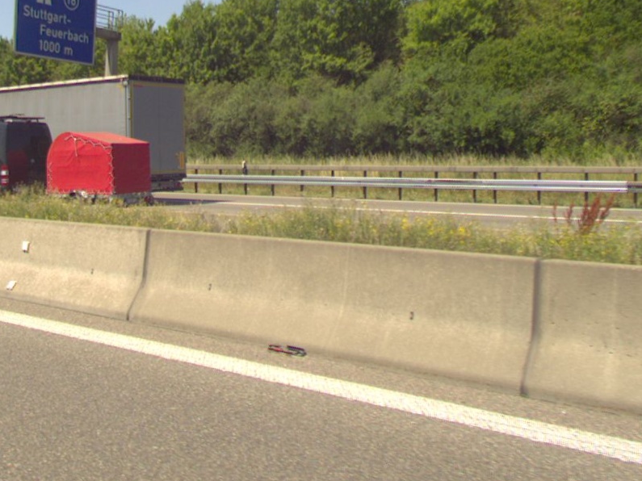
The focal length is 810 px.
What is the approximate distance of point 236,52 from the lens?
51657 millimetres

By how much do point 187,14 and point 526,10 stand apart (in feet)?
81.3

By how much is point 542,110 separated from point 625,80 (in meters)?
3.35

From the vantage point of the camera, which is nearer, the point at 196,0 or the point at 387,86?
the point at 387,86

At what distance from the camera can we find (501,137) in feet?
118

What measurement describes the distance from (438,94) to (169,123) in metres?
16.2

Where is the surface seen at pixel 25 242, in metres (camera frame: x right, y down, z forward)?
(-3.10, 0.04, 8.17)

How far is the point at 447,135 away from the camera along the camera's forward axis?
3686 centimetres

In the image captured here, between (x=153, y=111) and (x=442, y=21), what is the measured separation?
2253cm

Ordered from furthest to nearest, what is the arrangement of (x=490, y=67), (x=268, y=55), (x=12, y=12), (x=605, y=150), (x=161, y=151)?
(x=268, y=55) → (x=490, y=67) → (x=605, y=150) → (x=12, y=12) → (x=161, y=151)

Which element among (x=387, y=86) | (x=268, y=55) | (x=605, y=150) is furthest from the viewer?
(x=268, y=55)

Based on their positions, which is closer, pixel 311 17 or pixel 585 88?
pixel 585 88

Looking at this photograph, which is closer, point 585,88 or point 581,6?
point 585,88

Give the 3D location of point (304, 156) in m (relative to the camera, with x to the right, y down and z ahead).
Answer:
(-0.95, -4.31, 42.93)

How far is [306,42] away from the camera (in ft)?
178

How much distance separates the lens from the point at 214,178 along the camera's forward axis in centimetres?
3199

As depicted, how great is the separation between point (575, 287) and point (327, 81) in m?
45.6

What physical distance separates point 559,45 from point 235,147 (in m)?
17.8

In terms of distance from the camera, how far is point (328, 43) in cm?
4569

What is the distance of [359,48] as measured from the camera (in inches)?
1867

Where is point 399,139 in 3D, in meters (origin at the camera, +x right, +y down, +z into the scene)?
(3.65, -4.74, 39.06)

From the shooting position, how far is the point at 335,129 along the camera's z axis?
40.2m

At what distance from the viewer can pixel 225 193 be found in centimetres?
3326
